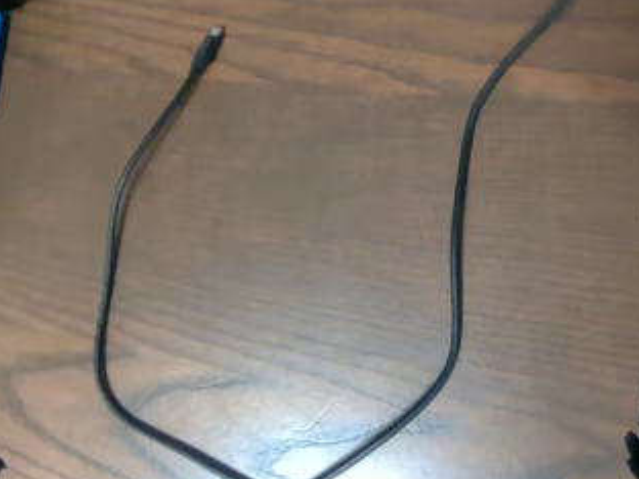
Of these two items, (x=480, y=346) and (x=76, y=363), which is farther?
(x=76, y=363)

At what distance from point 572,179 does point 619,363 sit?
9.7 cm

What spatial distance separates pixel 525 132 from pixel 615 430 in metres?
0.160

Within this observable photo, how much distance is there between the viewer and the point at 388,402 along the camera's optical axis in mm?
373

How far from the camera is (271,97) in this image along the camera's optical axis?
0.407m

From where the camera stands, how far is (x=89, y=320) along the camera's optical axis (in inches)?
16.80

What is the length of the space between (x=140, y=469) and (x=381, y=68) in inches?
11.17

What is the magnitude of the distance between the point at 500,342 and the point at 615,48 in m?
0.169

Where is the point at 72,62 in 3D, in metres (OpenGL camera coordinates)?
(-0.172, 0.123, -0.448)

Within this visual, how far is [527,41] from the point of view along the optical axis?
0.369 m

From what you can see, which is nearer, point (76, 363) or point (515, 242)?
point (515, 242)

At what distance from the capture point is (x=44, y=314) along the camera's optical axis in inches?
17.17

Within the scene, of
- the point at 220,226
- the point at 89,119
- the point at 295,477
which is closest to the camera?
the point at 295,477

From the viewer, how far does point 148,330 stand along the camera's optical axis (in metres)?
0.415

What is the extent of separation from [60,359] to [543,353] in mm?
296

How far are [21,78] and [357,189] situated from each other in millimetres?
259

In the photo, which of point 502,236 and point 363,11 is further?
point 363,11

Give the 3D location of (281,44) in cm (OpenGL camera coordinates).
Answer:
(-2.4, 12.2, -40.9)

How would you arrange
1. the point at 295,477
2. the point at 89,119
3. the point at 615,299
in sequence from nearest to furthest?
the point at 615,299, the point at 295,477, the point at 89,119

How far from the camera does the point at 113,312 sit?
0.422m

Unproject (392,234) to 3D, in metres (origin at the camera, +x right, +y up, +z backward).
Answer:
(0.041, 0.003, -0.381)

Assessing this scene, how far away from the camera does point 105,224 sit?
430 mm

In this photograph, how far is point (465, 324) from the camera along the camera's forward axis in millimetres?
366
